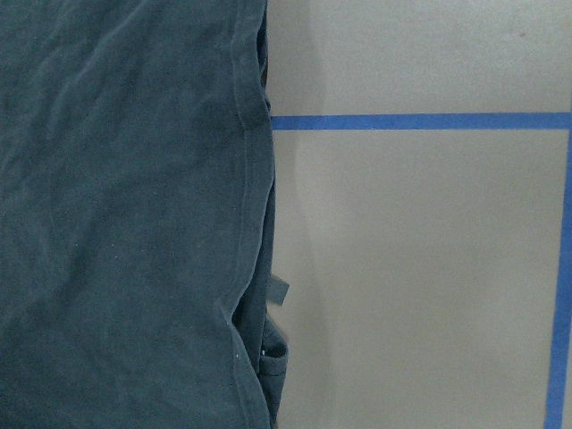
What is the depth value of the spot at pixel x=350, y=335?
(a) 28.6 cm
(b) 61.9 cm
(a)
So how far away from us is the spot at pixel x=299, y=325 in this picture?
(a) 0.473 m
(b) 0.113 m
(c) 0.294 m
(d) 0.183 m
(c)
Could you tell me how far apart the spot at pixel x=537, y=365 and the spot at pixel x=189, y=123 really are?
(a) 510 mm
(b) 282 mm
(b)
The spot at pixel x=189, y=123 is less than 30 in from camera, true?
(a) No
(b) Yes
(b)
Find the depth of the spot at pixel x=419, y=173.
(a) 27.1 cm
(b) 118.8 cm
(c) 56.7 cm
(a)
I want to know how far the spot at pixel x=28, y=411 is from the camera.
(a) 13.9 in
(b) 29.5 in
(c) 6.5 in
(a)
